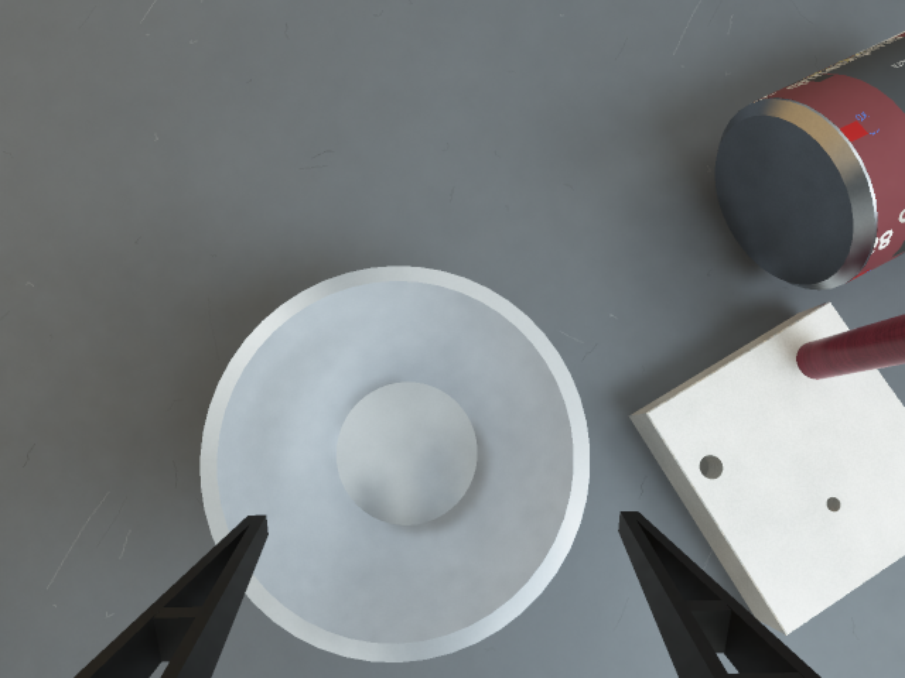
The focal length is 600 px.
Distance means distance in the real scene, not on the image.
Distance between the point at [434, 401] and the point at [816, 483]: 14.4 centimetres
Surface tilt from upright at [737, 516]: 90°
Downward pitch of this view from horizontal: 79°
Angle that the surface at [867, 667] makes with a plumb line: 90°
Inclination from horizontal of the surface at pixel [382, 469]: 0°
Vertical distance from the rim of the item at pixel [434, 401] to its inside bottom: 5.9 centimetres
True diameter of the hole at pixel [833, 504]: 0.5 centimetres
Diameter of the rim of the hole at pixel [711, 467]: 0.9 centimetres
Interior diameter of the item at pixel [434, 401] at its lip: 10.6 centimetres
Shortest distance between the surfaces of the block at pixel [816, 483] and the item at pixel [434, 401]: 4.4 centimetres
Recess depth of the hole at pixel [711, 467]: 1.2 centimetres
